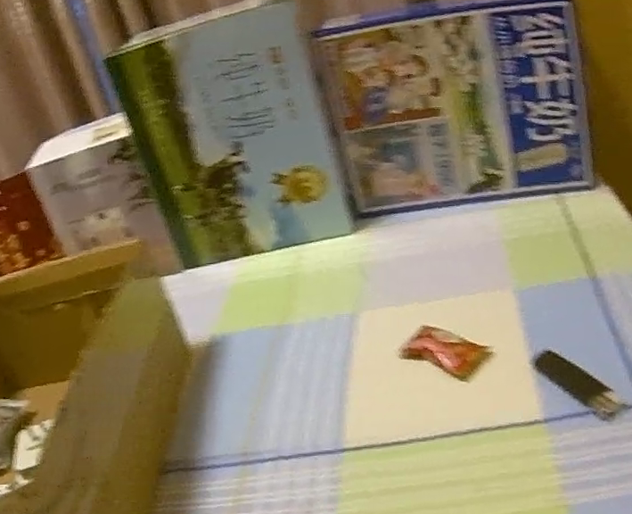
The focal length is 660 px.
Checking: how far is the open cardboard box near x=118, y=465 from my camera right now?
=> 41.3 cm
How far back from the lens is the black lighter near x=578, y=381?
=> 45.5 cm
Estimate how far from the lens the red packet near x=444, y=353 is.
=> 51.6 cm
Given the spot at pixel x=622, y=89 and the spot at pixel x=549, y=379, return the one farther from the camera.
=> the spot at pixel x=622, y=89
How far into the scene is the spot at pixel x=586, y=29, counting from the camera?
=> 74.3 cm
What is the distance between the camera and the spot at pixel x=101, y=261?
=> 56.7 cm
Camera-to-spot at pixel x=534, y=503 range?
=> 38.0 cm
